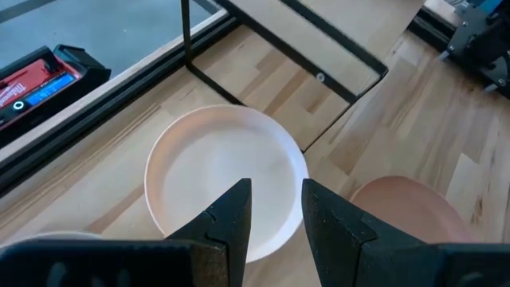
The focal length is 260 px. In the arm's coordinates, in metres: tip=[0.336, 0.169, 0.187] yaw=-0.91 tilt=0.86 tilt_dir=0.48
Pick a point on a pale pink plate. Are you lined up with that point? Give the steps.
Pale pink plate: at (216, 175)
Where the gripper would land if lowered vertically: (229, 246)
Gap right in the picture: about -0.021 m
Gap up in the picture: about 0.080 m
Picture right, in the arm's axes = (cos(yaw), sin(yaw)) = (cos(-0.91), sin(-0.91)) = (0.614, -0.790)
Picture up, in the arm's axes = (-sin(yaw), cos(yaw)) = (0.790, 0.614)
Move = gap right * picture right + gap up * picture up = -0.021 * (0.614, -0.790) + 0.080 * (0.790, 0.614) = (0.050, 0.066) m
Target = tip + move = (0.336, 0.169) + (0.050, 0.066) = (0.386, 0.235) m
Length of the move = sqrt(0.050^2 + 0.066^2) = 0.083 m
Lined up (within 0.02 m)? 0.083 >= 0.02, so no
